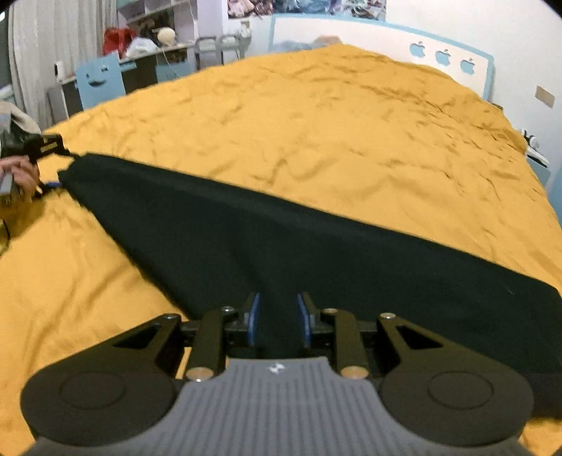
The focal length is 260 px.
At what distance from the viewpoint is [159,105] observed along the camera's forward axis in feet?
2.268

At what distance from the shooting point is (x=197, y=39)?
4.606ft

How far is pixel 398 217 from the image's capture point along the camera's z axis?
30.4cm

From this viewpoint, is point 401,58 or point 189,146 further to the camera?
point 401,58

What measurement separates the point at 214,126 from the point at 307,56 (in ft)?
2.789

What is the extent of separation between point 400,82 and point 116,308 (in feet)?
3.975

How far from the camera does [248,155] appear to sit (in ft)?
1.442

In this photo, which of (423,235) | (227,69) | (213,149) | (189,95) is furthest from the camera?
(227,69)

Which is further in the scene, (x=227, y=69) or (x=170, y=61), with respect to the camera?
(x=170, y=61)

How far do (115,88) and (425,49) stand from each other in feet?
6.956

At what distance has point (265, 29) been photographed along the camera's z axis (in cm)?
148.8

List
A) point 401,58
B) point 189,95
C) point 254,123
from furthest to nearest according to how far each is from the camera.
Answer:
point 401,58
point 189,95
point 254,123

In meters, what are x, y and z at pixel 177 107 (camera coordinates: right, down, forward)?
(-0.307, -0.397, 0.696)

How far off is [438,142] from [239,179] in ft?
1.643

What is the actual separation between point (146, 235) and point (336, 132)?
1.443ft

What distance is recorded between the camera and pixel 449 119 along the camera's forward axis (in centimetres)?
74.2

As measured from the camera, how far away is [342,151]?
1.475 feet

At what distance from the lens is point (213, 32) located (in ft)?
5.224

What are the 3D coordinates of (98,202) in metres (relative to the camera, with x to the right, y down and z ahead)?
(-0.261, -0.049, 0.316)

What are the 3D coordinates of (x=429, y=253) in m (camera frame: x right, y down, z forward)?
(0.161, 0.018, 0.248)

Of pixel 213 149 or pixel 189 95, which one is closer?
pixel 213 149

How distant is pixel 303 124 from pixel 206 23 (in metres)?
1.801

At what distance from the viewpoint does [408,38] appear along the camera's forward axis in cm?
109.5
